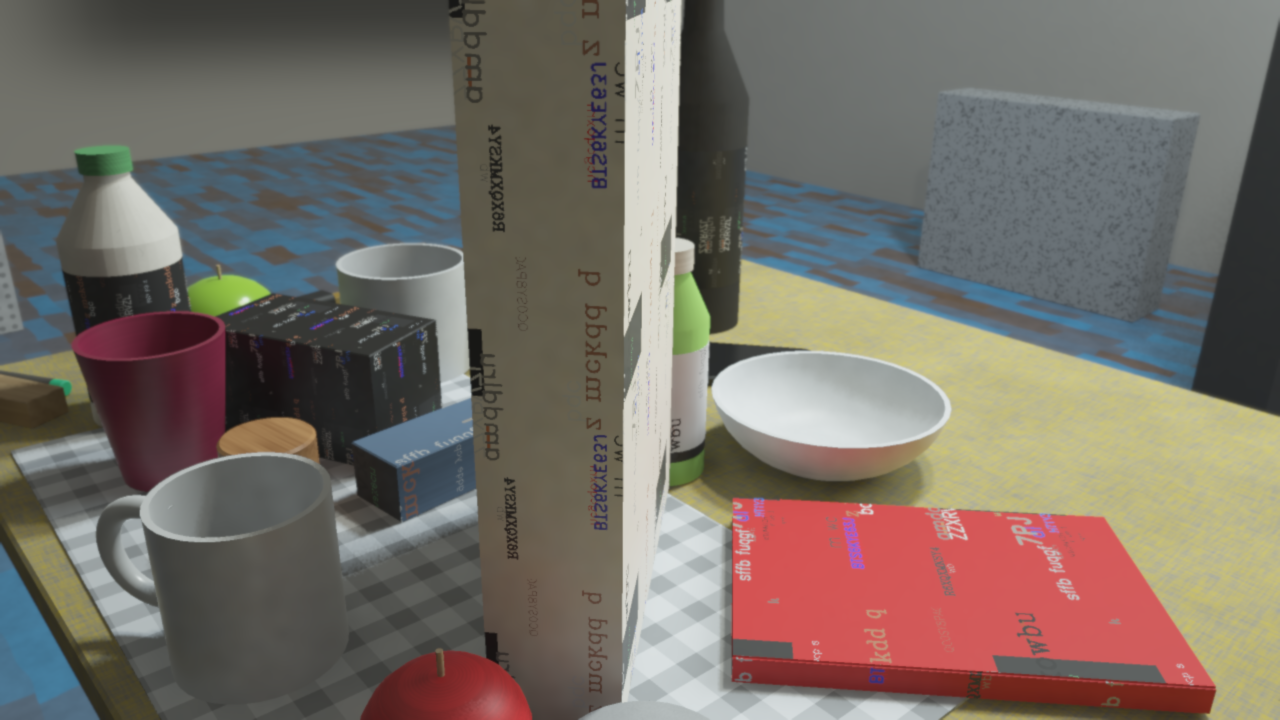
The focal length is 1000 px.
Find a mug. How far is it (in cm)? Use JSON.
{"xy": [242, 586], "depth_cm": 39.1}
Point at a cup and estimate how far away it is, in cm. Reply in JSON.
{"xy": [157, 393], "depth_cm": 54.1}
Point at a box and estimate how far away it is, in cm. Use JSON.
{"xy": [329, 368], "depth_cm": 58.2}
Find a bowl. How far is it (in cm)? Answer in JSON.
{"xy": [830, 413], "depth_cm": 66.3}
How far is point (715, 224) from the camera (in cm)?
78.8
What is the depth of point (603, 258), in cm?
32.7
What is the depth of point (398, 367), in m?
0.59
